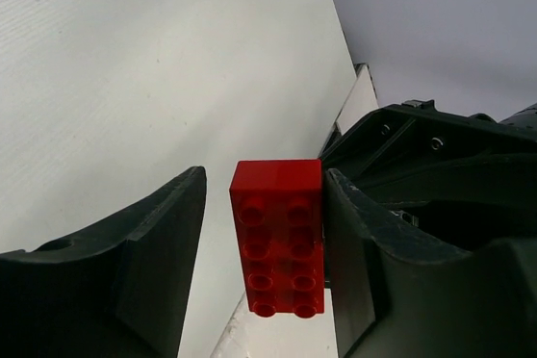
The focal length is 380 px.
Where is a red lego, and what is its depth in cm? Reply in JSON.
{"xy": [275, 194], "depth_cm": 12.7}
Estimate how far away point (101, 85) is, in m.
0.307
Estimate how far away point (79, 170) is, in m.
0.293
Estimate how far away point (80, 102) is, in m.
0.293
